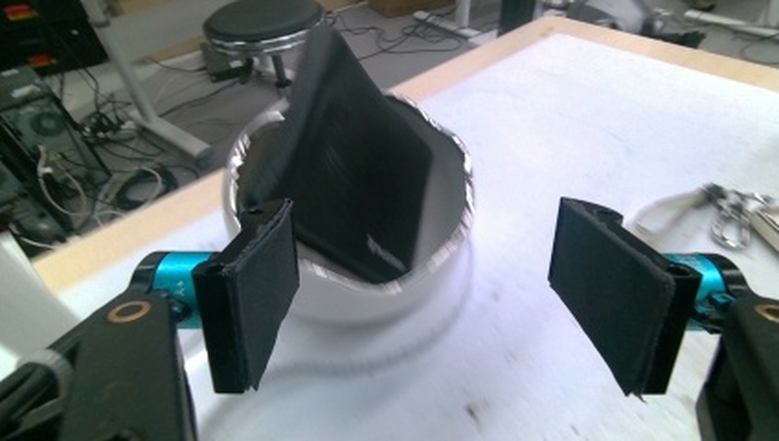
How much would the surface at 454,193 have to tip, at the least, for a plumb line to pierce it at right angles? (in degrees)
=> 60
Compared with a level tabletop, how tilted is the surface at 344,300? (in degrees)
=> 80
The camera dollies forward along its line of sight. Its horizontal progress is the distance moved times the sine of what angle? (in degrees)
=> 46
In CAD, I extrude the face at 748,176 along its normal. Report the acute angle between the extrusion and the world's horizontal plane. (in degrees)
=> 90
